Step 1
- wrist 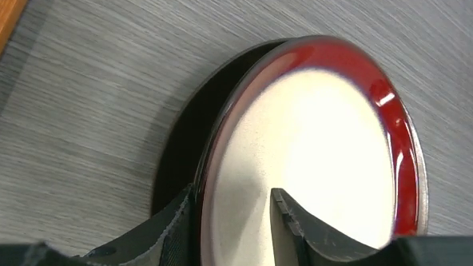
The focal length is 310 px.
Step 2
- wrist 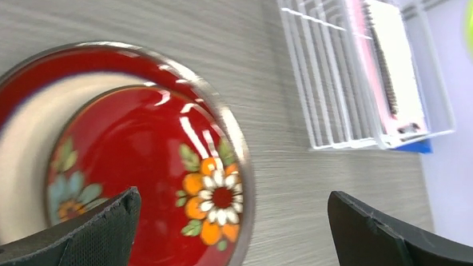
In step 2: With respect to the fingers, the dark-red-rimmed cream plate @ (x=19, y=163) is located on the left.
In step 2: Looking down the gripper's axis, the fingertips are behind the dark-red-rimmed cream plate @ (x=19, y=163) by 3 cm.
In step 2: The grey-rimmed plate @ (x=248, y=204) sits 14 cm from the gripper's fingertips.
